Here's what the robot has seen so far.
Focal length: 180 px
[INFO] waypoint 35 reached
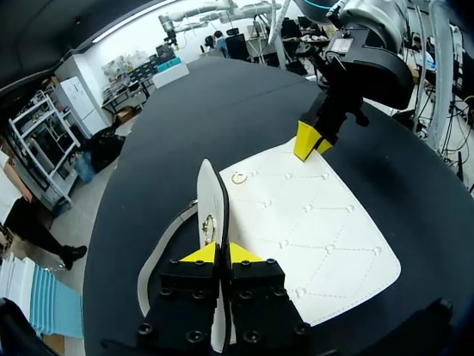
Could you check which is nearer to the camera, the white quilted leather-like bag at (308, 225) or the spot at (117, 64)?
white quilted leather-like bag at (308, 225)
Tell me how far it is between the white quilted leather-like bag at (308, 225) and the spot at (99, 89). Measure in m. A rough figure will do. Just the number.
5.96
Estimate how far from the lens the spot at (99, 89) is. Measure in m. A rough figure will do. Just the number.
3.68
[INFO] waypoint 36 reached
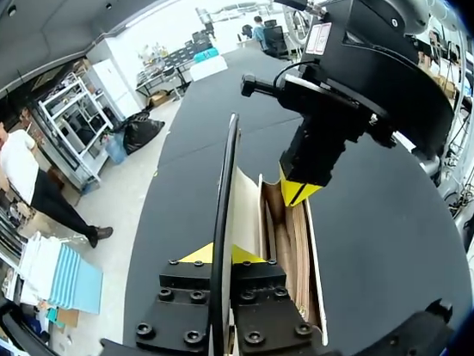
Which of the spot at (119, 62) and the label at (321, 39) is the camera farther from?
spot at (119, 62)
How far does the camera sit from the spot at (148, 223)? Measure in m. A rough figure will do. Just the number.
0.40
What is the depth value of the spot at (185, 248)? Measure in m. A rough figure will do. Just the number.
0.33
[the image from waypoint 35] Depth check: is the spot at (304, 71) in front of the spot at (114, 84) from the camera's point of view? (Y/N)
Y.
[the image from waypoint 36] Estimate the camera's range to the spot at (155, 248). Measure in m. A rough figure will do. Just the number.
0.34
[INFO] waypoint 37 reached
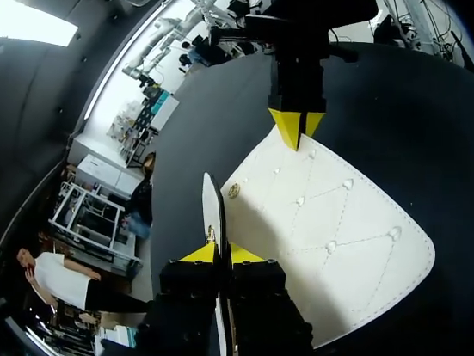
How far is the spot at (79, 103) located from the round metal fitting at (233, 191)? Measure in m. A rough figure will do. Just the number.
6.06
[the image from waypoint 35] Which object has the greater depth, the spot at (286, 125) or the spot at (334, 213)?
spot at (286, 125)
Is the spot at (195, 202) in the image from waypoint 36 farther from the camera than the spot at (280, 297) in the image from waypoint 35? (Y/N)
Y.
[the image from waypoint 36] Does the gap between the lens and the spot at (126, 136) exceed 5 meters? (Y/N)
N.
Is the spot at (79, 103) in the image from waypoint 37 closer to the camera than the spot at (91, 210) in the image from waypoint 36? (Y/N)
N.
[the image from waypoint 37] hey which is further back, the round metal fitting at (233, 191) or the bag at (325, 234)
round metal fitting
